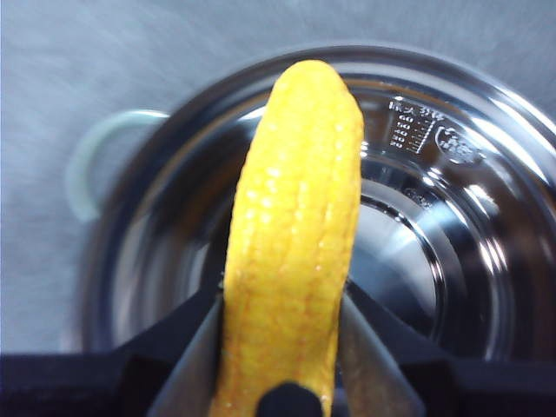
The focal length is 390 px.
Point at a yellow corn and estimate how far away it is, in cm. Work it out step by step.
Position in the image: (296, 206)
Opposite edges: (230, 234), (351, 250)
Apparent span = √((351 - 230)² + (250 - 234)²) = 122 px
Actual span ≈ 3.3 cm
Depth = focal length × actual span / apparent span = 390 × 3.3 / 122 = 10.5 cm
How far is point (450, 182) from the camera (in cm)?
22.6
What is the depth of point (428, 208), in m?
0.25
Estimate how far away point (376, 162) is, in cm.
25.1
